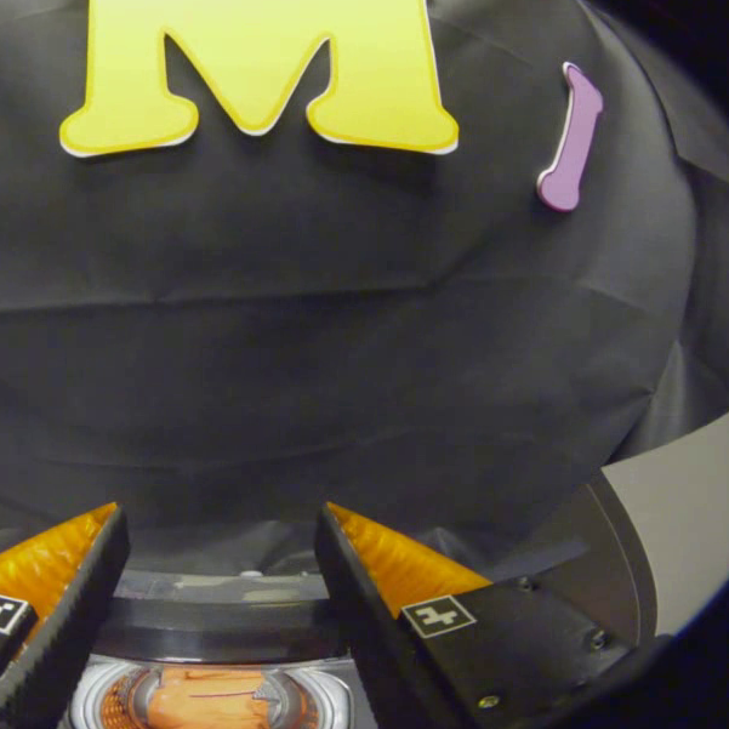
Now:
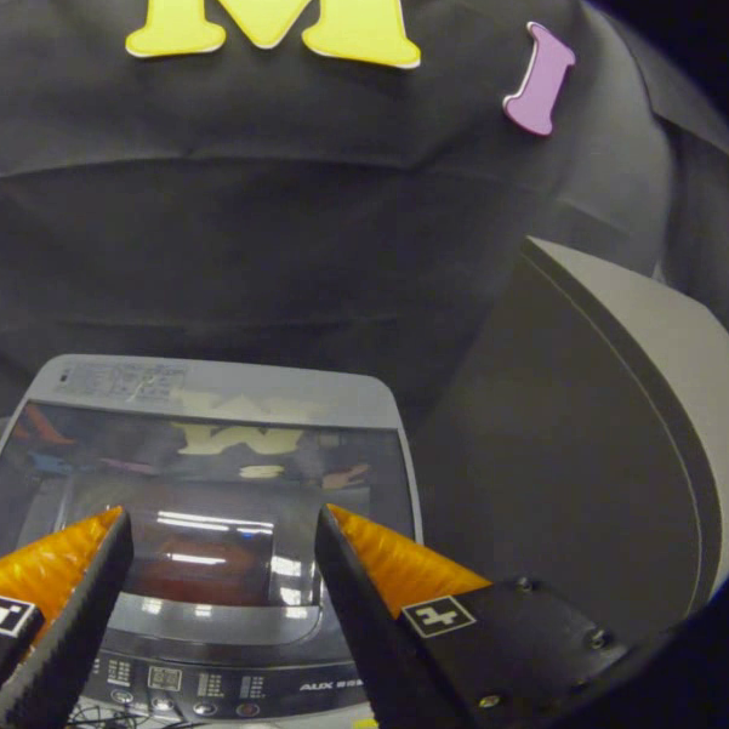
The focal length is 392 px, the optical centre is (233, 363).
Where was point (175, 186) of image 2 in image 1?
[146, 332]
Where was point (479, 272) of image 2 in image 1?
[495, 377]
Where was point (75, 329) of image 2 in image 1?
[54, 470]
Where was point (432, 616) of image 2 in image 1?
on the gripper
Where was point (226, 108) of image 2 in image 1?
[204, 229]
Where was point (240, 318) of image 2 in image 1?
[235, 457]
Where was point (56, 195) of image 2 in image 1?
[5, 341]
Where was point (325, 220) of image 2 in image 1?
[331, 355]
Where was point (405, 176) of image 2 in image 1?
[425, 293]
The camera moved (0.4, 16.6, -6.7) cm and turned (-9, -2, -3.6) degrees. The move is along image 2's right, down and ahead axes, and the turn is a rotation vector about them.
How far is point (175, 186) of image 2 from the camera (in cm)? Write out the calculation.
Match in image 1: (146, 332)
Lens distortion: too large to triangulate
Depth ≈ 47.1 cm
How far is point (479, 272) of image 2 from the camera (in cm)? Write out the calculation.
Match in image 1: (495, 377)
Lens distortion: too large to triangulate
Depth ≈ 60.8 cm
